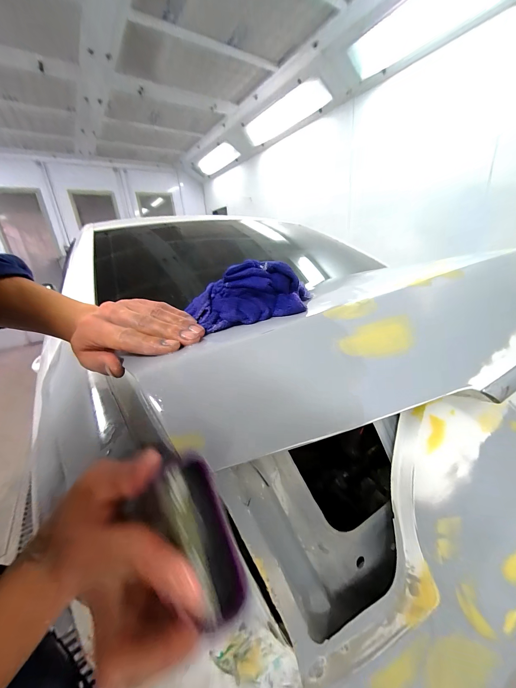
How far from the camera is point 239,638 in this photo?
0.33 meters

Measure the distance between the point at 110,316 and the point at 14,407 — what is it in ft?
7.84

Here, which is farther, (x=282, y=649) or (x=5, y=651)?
(x=282, y=649)

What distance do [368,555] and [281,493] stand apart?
127 mm

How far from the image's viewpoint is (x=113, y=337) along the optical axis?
226mm

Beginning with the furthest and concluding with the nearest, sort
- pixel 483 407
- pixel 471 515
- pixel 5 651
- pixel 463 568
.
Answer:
pixel 483 407 > pixel 471 515 > pixel 463 568 > pixel 5 651

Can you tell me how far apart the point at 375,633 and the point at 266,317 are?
26.7cm

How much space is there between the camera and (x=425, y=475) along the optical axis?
11.06 inches

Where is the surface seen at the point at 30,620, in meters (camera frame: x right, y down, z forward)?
(-0.160, 0.195, 0.179)

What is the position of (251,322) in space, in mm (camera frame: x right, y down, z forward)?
(-6, -21, 244)

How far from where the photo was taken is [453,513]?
285 millimetres

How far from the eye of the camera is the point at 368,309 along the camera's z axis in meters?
0.24

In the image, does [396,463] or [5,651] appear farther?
[396,463]

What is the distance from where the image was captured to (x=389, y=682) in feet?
0.60

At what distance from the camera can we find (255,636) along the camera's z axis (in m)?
0.35

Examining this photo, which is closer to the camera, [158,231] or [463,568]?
[463,568]

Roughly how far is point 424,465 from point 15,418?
258.0 centimetres

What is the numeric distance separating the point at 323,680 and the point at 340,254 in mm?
1393

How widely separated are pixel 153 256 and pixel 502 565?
145.0 cm

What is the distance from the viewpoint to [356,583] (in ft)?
0.87

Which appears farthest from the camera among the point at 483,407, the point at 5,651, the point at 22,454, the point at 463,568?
the point at 22,454

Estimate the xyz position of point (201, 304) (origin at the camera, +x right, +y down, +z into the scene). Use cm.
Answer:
(-6.2, -4.3, 27.6)

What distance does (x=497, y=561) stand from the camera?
28.5 centimetres
